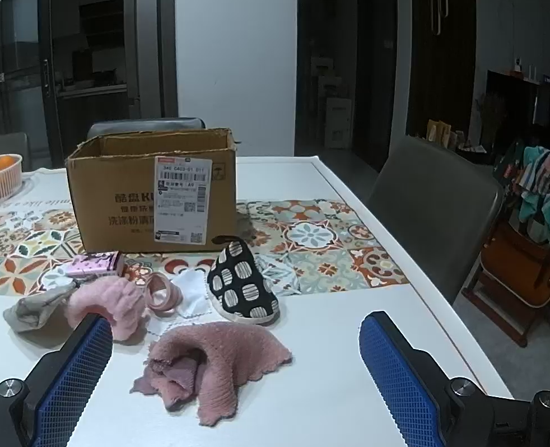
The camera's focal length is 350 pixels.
the depth at point (438, 254)? about 510 millimeters
What's the camera's distance to point (299, 202)? about 665 millimeters
Estimate the distance between the camera and point (50, 319). about 331 millimeters
Compared with point (173, 13), is point (292, 149) farther from the camera? True or false? true
What is the depth value of point (251, 153)? about 1740 millimeters
Estimate the distance that separates point (173, 13) and point (50, 319). about 1531 millimeters
Checking: how far is point (251, 153) from point (292, 149)? about 213 millimeters
